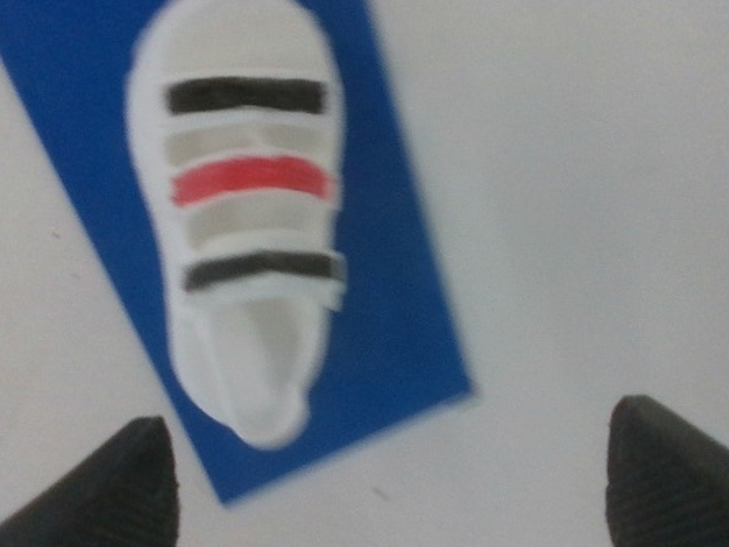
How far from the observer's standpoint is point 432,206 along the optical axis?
0.24 meters

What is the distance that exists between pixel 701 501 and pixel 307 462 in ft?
0.62

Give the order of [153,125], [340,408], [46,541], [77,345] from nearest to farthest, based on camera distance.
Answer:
[46,541] < [153,125] < [77,345] < [340,408]

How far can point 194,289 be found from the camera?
195 mm

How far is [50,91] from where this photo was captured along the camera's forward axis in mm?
204

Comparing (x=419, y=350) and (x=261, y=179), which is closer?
(x=261, y=179)

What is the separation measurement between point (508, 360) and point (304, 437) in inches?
3.14

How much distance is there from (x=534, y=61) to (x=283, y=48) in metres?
0.09

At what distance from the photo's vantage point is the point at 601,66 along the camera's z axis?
24.6cm

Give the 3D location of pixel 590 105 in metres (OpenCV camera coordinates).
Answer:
(0.076, -0.057, 0.250)

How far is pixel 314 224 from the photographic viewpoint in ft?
0.69

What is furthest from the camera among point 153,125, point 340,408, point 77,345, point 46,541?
point 340,408

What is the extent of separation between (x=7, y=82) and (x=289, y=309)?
0.313ft

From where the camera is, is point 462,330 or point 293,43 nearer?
point 293,43

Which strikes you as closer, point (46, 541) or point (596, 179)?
point (46, 541)

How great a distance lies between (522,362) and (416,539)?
82mm

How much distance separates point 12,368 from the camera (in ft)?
0.74

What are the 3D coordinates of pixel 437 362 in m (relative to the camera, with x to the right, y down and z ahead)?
(0.026, 0.032, 0.265)

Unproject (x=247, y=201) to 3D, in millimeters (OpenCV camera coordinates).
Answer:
(-31, -19, 199)

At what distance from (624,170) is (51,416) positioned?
0.682 feet

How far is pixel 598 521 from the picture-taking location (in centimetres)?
31.8

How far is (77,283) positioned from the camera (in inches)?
8.78

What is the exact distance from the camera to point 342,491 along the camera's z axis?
27.2cm
